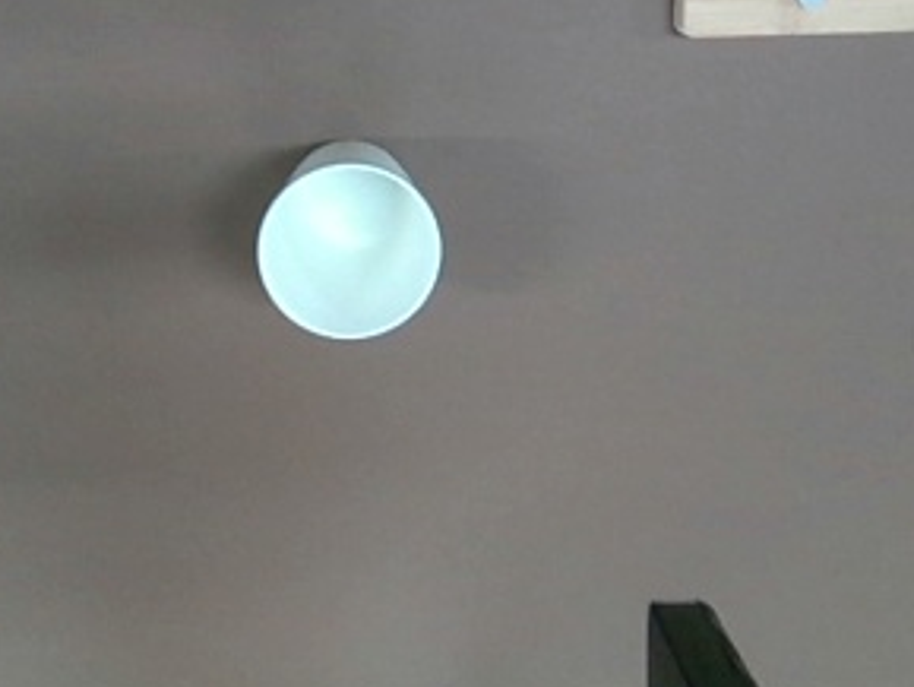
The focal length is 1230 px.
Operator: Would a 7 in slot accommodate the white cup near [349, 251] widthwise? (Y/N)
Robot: Y
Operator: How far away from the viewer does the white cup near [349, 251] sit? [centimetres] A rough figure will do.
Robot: Roughly 55 cm.
